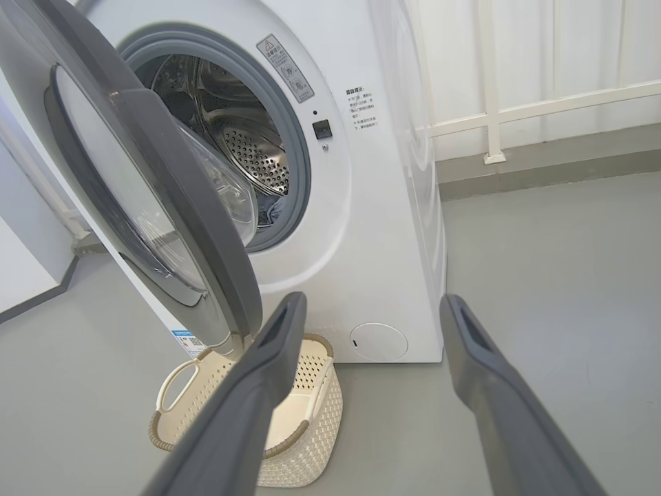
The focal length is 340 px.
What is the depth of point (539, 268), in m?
0.749
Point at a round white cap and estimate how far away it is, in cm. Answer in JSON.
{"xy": [378, 342], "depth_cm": 59.0}
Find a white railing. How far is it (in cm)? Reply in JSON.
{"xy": [613, 94], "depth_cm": 96.9}
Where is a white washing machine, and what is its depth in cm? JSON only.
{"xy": [383, 228], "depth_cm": 46.6}
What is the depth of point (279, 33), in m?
0.376
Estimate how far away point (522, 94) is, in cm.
101.5
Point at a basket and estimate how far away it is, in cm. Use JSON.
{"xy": [314, 413], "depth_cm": 44.6}
